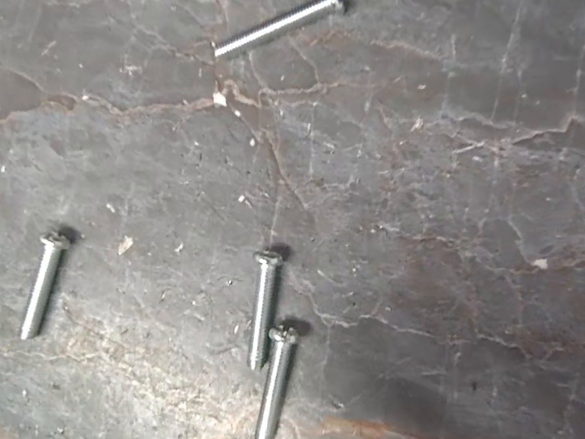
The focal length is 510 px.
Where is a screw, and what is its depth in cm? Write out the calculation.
Location: (56, 242)
Endpoints: (20, 338), (58, 232)
Span in pixels = √((58 − 20)² + (338 − 232)²) = 113 px
True span ≈ 3.5 cm
Depth = focal length × true span / span in pixels = 510 × 3.5 / 113 = 15.8 cm
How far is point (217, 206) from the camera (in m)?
0.17
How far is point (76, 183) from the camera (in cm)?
17.5
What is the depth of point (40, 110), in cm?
17.9
